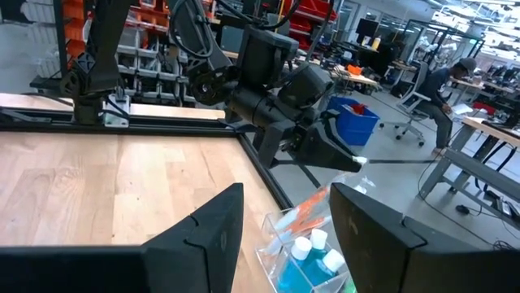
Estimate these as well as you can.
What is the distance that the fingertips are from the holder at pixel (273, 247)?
Around 31.3 centimetres, I'd say.

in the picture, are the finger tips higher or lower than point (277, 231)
The finger tips are higher in the picture.

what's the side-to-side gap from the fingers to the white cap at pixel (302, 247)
That's 4.3 centimetres to the right.

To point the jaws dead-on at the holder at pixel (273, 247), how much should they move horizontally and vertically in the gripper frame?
To center the holder at pixel (273, 247) on the tool axis, the gripper moves 0.7 centimetres to the right and 22.1 centimetres down.

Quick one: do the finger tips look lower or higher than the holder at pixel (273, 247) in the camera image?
The finger tips are higher in the camera image.

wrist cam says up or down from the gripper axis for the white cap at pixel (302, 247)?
Go down to aim at the white cap at pixel (302, 247).

